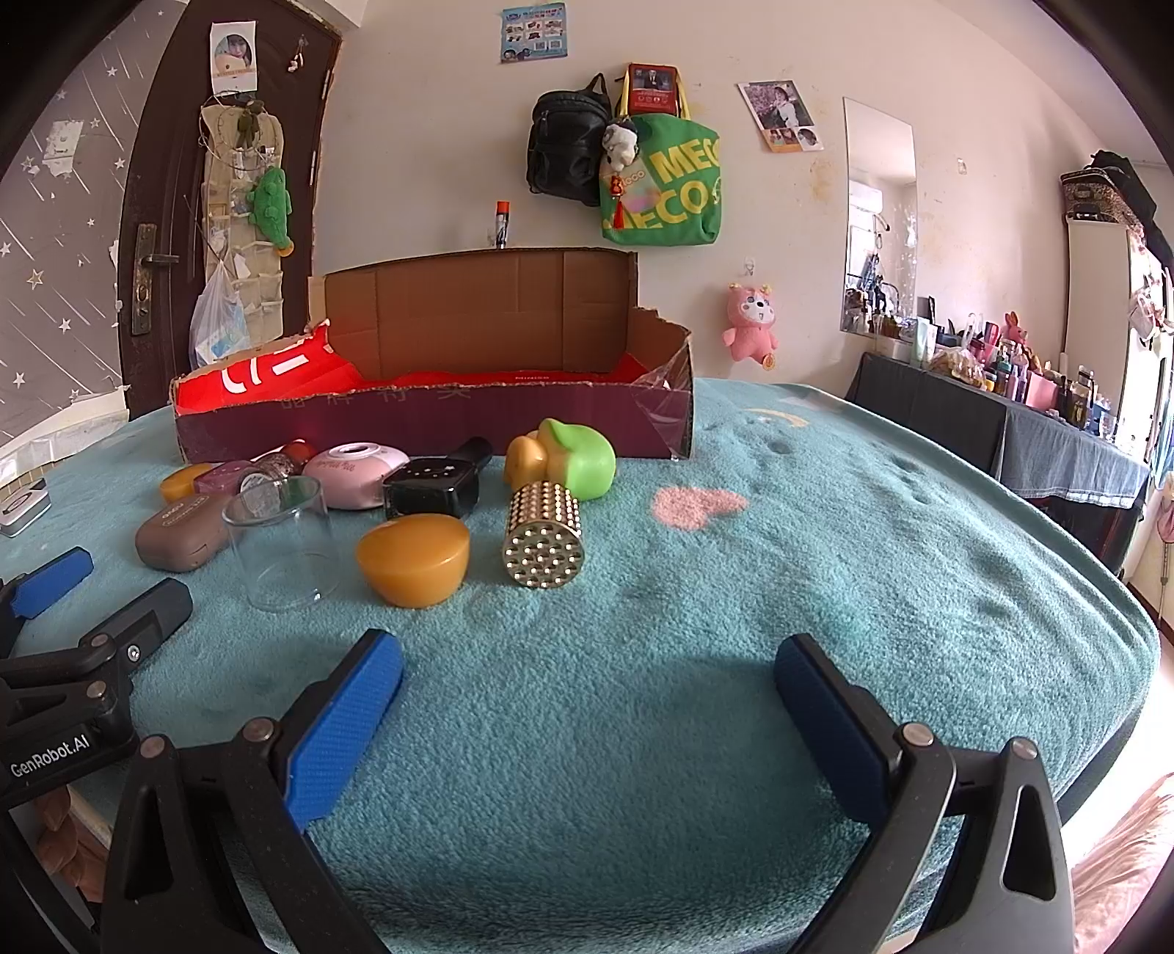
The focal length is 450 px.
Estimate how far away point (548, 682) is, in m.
0.104
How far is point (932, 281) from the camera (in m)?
1.075
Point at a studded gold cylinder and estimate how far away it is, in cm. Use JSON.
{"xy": [544, 534], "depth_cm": 13.4}
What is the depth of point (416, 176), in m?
1.036
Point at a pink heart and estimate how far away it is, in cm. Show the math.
Pixel: (682, 508)
Endpoints: (651, 506), (740, 511)
Span in the image = sqrt((740 - 651)**2 + (511 - 506)**2) = 89 px
Actual span ~ 4.0 cm
Distance = focal length * actual span / span in the image = 450 * 4.0 / 89 = 20.2 cm
